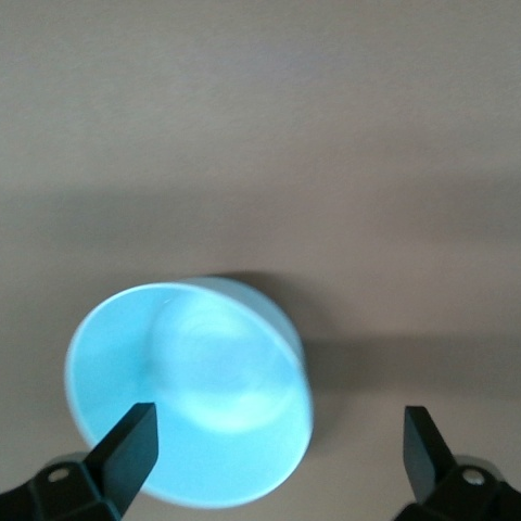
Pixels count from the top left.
The blue bowl @ (x=202, y=346): how far in front of the fingers, along the direction the hand points, in m? Round it.
Answer:
Approximately 0.07 m.
Say whether the arm needs to shift left or right to align with the blue bowl @ (x=202, y=346).
Answer:
Left.
